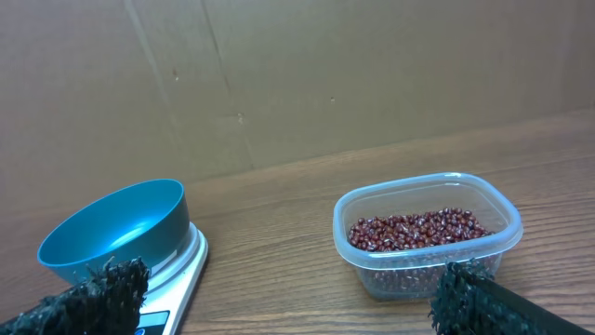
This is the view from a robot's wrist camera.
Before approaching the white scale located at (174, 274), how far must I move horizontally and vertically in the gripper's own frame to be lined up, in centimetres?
left: 14.4; down: 19.2
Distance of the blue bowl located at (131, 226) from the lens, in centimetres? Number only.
43.4
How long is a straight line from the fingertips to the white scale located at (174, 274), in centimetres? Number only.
31.0
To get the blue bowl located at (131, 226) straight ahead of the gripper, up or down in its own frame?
down
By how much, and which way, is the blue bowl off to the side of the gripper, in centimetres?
left: 23.8
